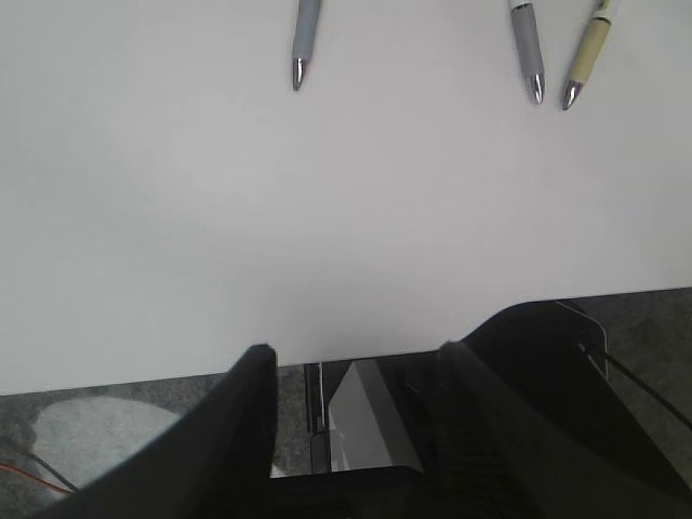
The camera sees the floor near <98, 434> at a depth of 1078 mm.
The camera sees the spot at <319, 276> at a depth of 310 mm.
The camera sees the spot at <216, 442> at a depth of 79 mm.
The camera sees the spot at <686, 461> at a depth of 1252 mm.
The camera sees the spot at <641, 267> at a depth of 332 mm.
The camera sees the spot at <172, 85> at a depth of 295 mm.
